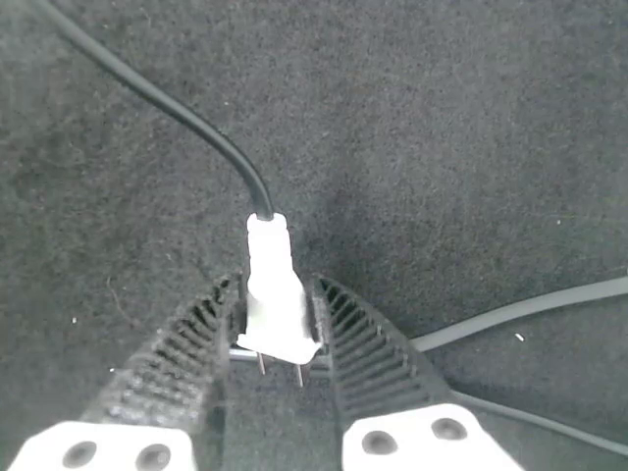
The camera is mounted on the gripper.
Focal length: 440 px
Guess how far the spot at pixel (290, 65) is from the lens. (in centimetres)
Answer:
14.0 centimetres.
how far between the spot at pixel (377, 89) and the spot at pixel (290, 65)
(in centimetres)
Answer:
2.8 centimetres.
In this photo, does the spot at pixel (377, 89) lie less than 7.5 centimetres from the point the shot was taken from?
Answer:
Nope.
